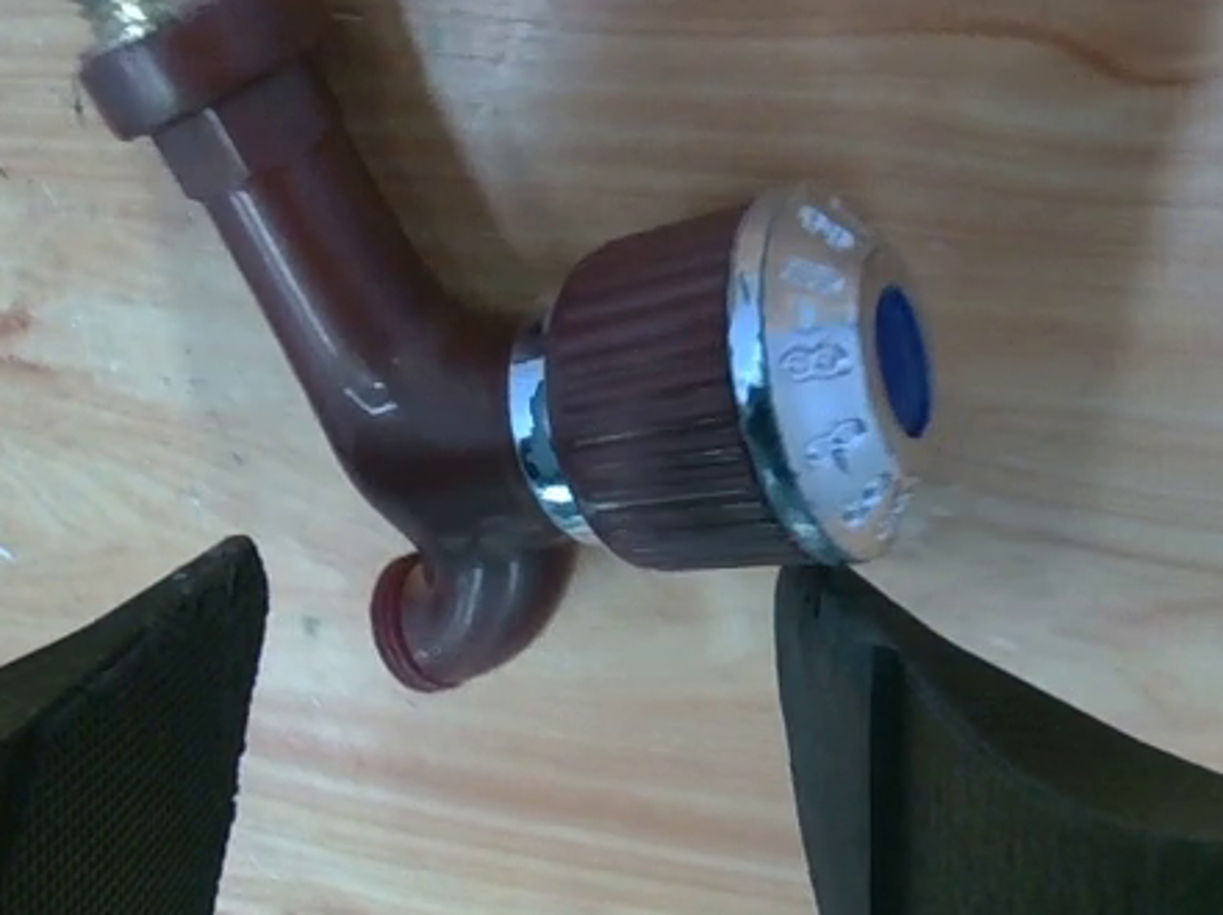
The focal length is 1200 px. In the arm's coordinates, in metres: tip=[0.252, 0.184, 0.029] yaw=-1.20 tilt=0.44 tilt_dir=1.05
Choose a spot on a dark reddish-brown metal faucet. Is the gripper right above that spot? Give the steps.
Dark reddish-brown metal faucet: at (683, 420)
Going straight down, the gripper lands at: (524, 577)
Offset right in the image ≈ 0.022 m
Offset up in the image ≈ 0.035 m
Image right, in the arm's axes = (cos(yaw), sin(yaw)) = (cos(-1.20), sin(-1.20)) = (0.362, -0.932)
Image up, in the arm's axes = (-sin(yaw), cos(yaw)) = (0.932, 0.362)
Move = offset right × image right + offset up × image up = 0.022 × (0.362, -0.932) + 0.035 × (0.932, 0.362) = (0.041, -0.008) m
Goal = tip + move = (0.252, 0.184) + (0.041, -0.008) = (0.293, 0.176) m
Length of the move = √(0.041² + (-0.008)²) = 0.042 m
Lined up (within 0.02 m)? 0.042 ≥ 0.02, so no
